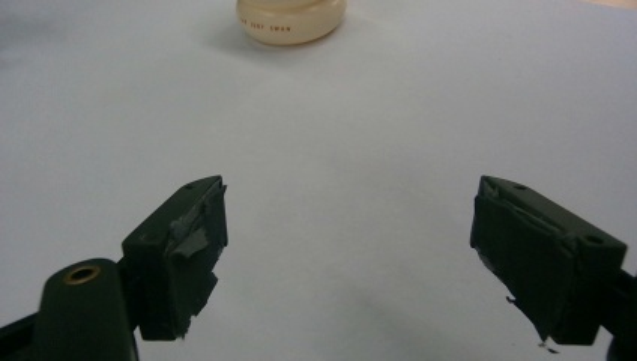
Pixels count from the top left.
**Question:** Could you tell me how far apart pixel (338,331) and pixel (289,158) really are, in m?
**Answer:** That's roughly 0.106 metres.

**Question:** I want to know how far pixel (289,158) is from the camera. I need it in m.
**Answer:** Estimated at 0.208 metres.

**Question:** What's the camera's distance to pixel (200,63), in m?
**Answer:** Somewhere near 0.287 metres.

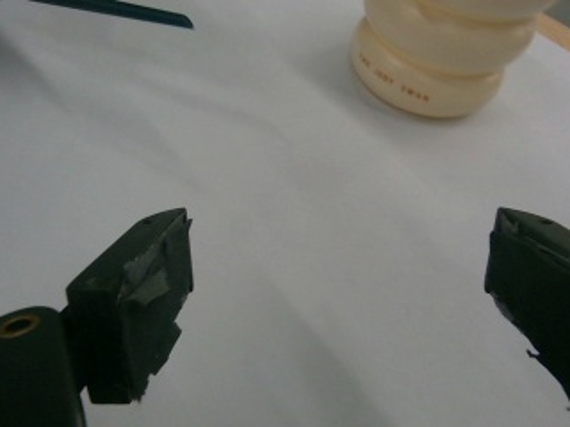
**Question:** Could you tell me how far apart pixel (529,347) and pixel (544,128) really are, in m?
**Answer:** That's roughly 0.161 metres.

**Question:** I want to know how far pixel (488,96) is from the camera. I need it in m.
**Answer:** Estimated at 0.236 metres.

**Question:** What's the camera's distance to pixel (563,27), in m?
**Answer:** Somewhere near 0.392 metres.

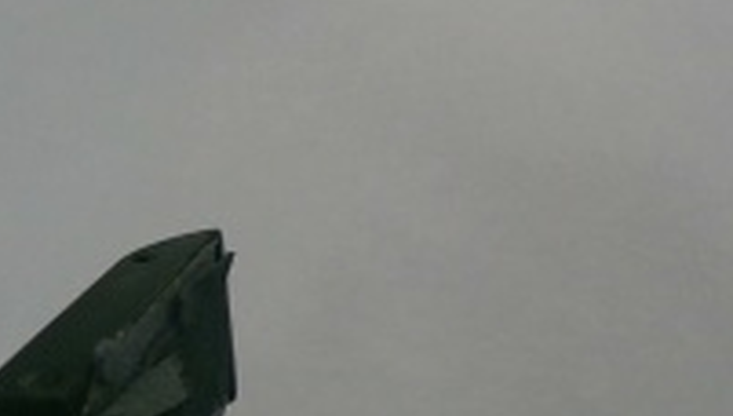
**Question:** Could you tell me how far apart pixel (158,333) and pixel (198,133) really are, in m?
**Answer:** That's roughly 0.135 metres.

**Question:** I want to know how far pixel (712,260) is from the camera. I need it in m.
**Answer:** Estimated at 0.170 metres.

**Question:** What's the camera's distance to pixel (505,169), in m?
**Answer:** Somewhere near 0.193 metres.

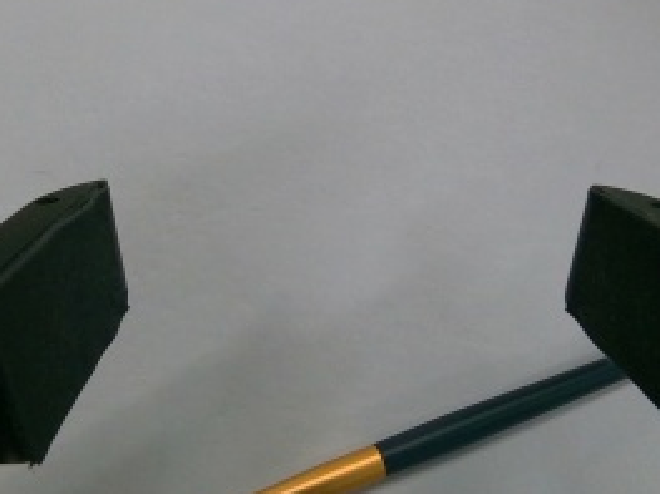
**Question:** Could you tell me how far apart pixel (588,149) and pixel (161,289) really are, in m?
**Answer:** That's roughly 0.142 metres.

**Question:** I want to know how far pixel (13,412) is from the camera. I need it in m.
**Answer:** Estimated at 0.067 metres.

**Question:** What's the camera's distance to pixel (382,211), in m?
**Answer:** Somewhere near 0.161 metres.

